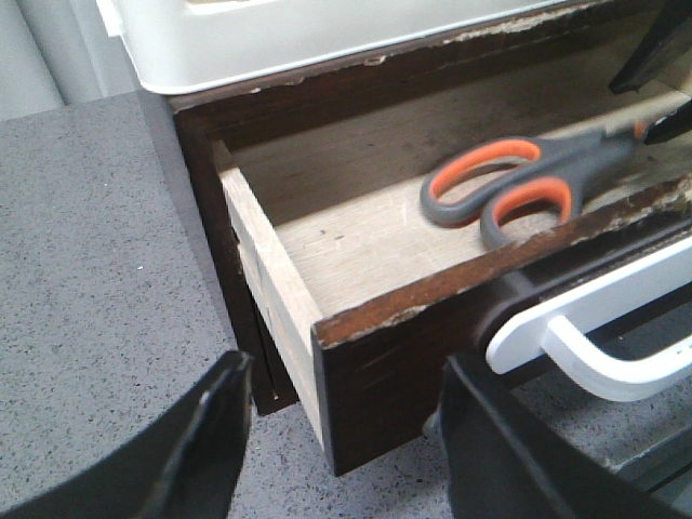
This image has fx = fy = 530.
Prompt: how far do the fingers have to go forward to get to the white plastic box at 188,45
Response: 10.3 centimeters

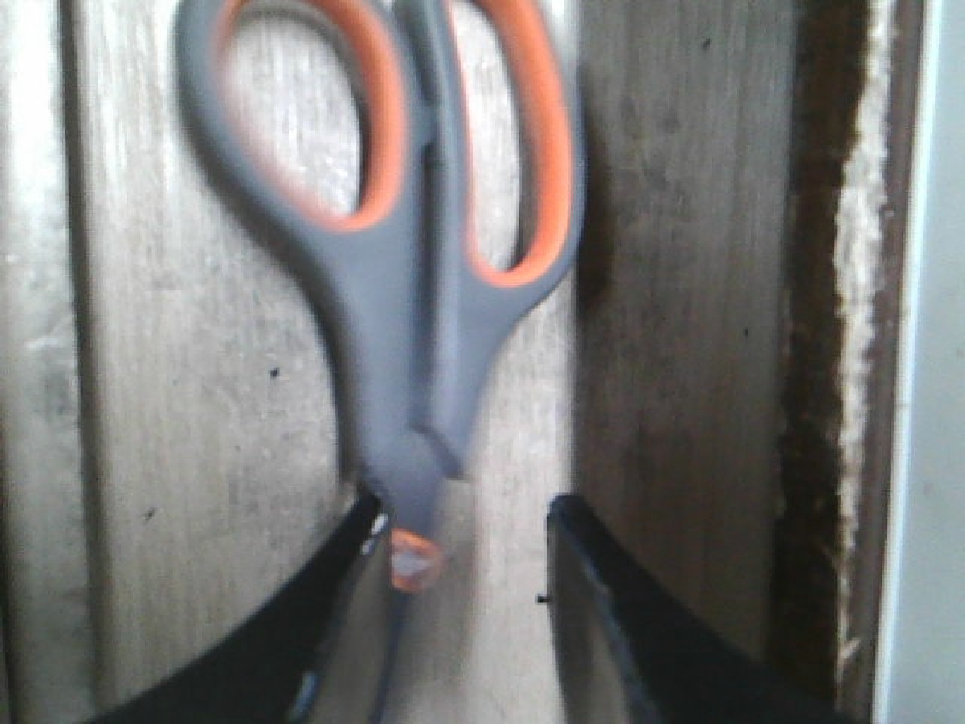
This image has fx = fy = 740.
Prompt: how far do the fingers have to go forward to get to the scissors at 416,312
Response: 4.2 centimeters

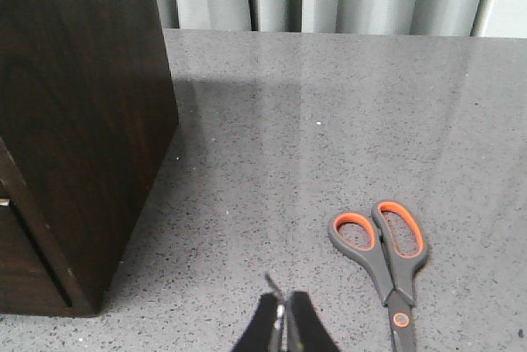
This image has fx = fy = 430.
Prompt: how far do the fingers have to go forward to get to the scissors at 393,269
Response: 19.4 centimeters

